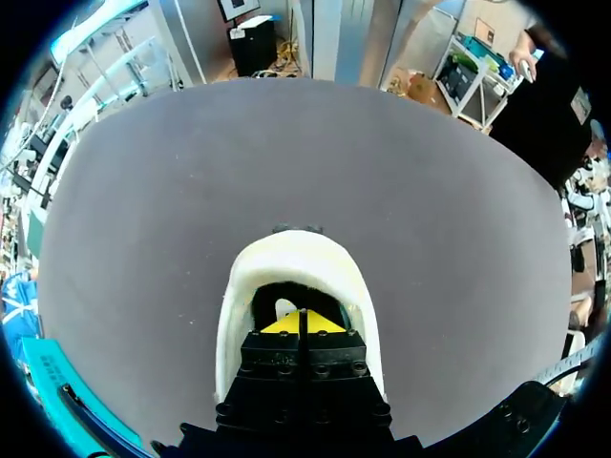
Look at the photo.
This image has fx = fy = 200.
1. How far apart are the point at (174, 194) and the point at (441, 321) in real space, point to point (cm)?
33.7 cm
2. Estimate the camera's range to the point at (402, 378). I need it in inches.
5.7 in
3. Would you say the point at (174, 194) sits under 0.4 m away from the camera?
yep
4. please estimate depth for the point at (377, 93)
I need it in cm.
26.1 cm
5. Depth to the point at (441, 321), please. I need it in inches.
6.3 in
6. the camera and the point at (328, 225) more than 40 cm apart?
nope
